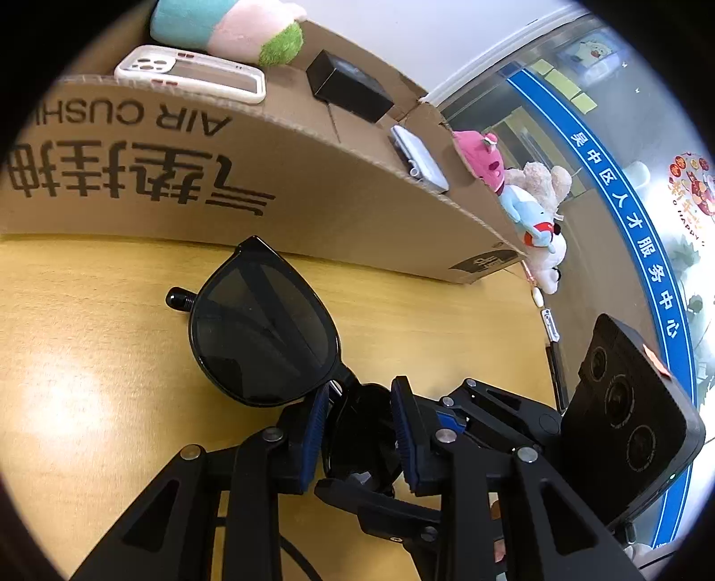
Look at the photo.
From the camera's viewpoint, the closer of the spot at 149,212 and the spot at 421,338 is the spot at 149,212.
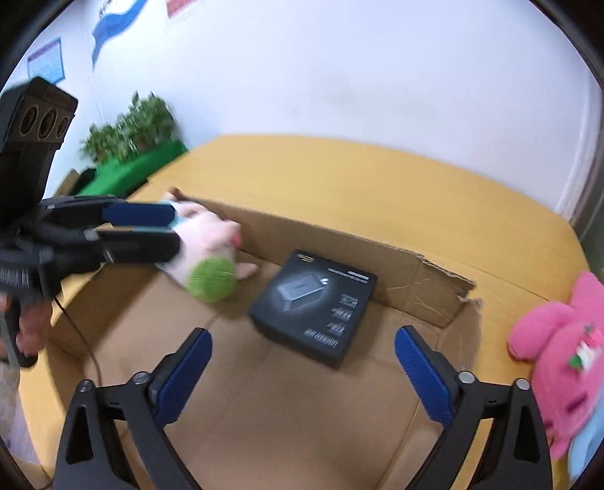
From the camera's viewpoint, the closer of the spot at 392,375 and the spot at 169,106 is the spot at 392,375.
